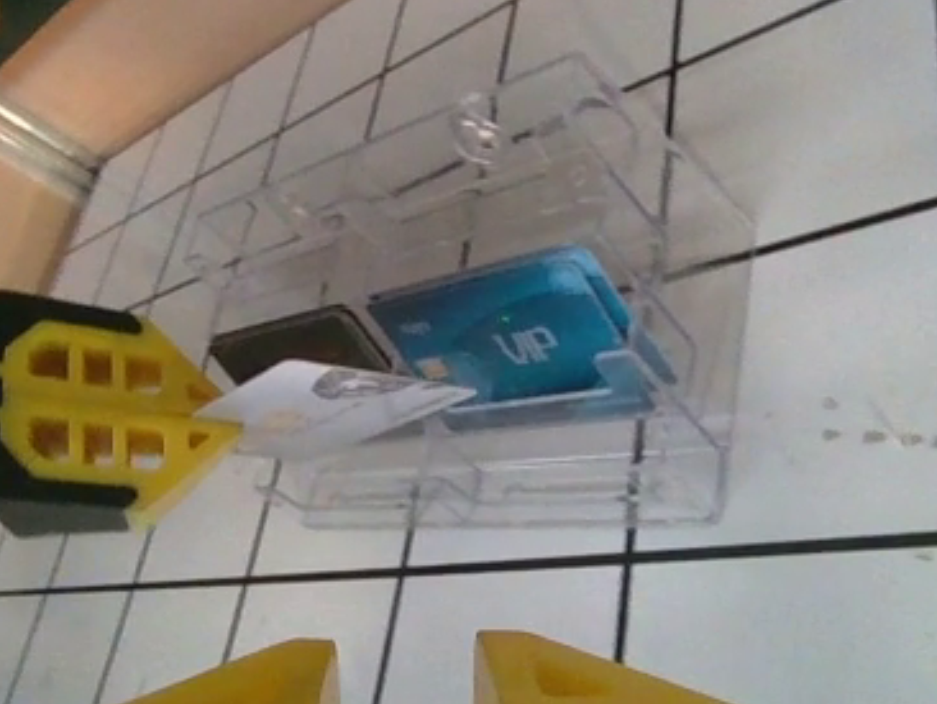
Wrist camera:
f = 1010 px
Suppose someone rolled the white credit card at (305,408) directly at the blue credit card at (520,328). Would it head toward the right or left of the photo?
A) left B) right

B

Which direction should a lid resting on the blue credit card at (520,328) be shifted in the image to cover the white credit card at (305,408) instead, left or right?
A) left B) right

A

